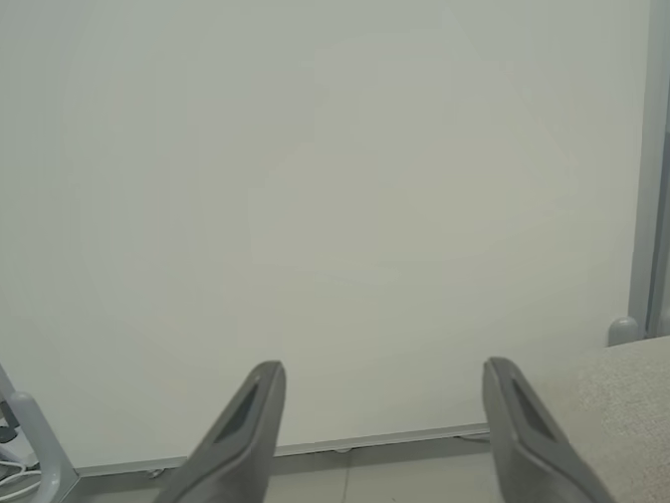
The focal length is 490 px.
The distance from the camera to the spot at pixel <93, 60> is 65.1 centimetres.
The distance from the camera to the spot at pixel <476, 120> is 63.4 centimetres.
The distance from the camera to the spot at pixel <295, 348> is 75.1 centimetres.
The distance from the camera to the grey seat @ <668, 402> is 32.7 centimetres.
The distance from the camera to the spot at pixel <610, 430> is 32.7 centimetres.
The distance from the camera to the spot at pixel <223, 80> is 64.6 centimetres.
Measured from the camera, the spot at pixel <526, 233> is 67.1 centimetres away.
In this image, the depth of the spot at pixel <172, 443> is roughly 82.9 centimetres.
